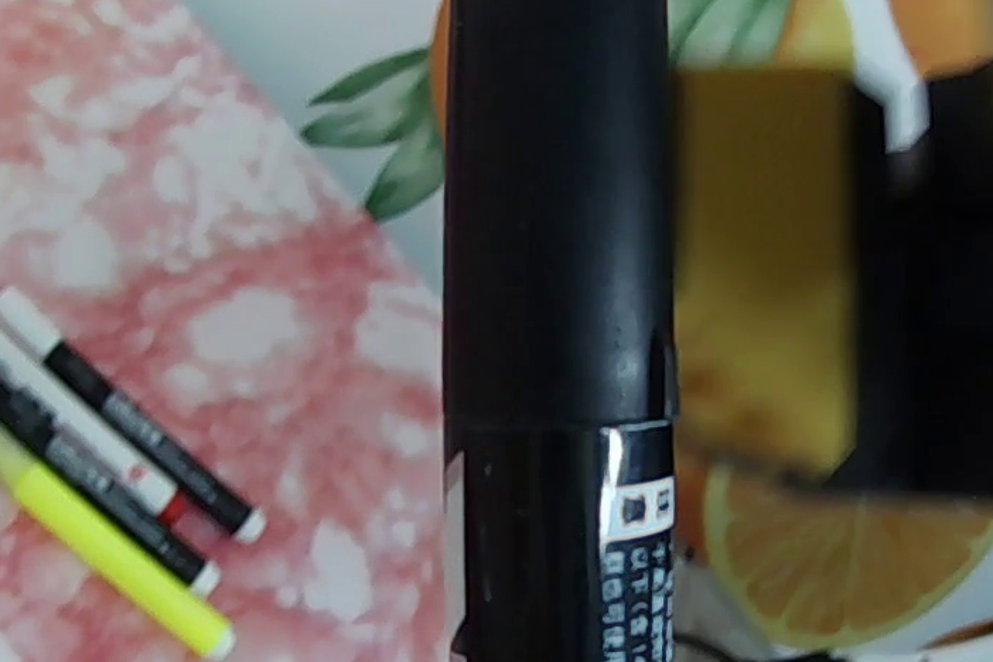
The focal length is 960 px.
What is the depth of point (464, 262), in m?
0.057
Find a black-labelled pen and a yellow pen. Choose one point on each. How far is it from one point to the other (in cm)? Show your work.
Black-labelled pen: at (556, 324), depth ≈ 5.6 cm
Yellow pen: at (28, 480), depth ≈ 29.2 cm
Gap across the image ≈ 18.4 cm
Depth gap = 29.2 - 5.6 = 23.6 cm
Total distance = √(gap across the image² + depth gap²) = √(18.4² + 23.6²) = 29.9 cm
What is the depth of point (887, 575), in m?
0.687
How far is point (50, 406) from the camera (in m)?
0.312
